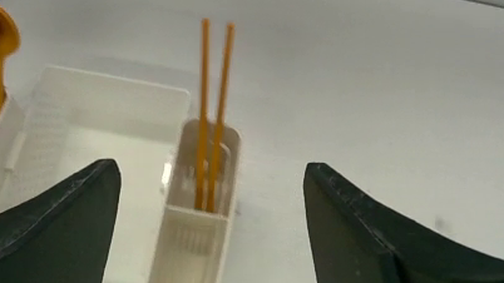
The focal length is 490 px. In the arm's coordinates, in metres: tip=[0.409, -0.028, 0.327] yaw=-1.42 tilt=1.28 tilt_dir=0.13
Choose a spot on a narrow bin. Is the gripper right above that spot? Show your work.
Narrow bin: at (191, 277)
Where the gripper would land: (194, 266)
Gap right in the image ≈ -0.002 m
Gap up in the image ≈ -0.009 m
Image right, in the arm's axes = (cos(yaw), sin(yaw)) = (cos(-1.42), sin(-1.42)) = (0.150, -0.989)
Image up, in the arm's axes = (-sin(yaw), cos(yaw)) = (0.989, 0.150)
Move = gap right × image right + gap up × image up = -0.002 × (0.150, -0.989) + (-0.009) × (0.989, 0.150) = (-0.009, 0.001) m
New position = tip + move = (0.409, -0.028) + (-0.009, 0.001) = (0.400, -0.027) m
Length of the move = √((-0.009)² + 0.001²) = 0.009 m
Lined up (within 0.02 m)? 0.009 < 0.02, so yes
